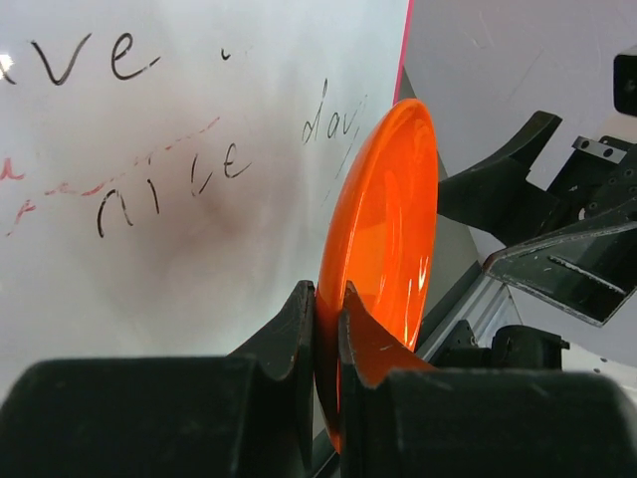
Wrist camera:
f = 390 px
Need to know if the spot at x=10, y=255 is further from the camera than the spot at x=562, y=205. no
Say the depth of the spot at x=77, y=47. 14.5cm
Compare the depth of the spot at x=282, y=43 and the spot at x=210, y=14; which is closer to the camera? the spot at x=210, y=14
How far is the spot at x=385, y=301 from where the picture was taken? 21.3cm
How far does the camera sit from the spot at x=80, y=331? 18.8cm
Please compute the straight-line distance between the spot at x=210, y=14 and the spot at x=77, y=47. 6.5cm
